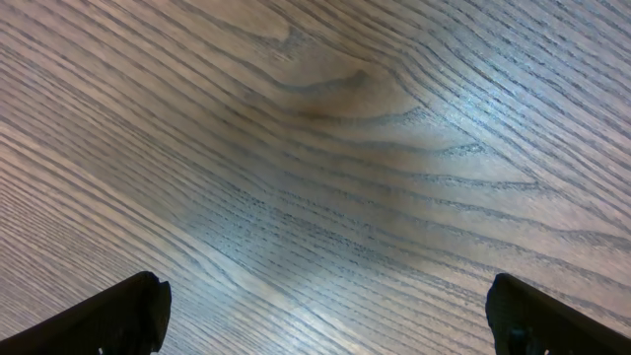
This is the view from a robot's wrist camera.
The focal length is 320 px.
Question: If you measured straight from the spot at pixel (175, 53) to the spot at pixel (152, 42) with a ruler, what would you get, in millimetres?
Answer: 12 mm

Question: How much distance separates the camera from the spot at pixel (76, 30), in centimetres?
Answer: 15.0 cm

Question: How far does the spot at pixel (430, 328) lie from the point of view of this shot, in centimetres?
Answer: 17.2 cm

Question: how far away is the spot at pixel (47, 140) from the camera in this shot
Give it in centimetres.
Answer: 17.0 cm

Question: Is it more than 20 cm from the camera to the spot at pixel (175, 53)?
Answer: no

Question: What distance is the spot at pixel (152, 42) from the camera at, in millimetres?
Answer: 147 mm

